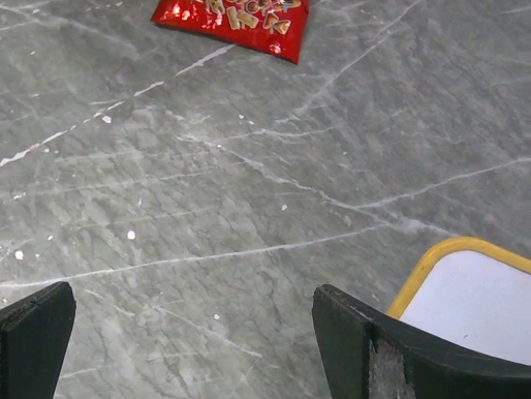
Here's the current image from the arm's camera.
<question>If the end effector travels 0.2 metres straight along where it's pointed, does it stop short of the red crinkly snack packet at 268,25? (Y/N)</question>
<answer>Y.</answer>
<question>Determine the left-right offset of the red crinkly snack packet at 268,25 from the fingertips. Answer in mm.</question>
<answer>57 millimetres right.</answer>
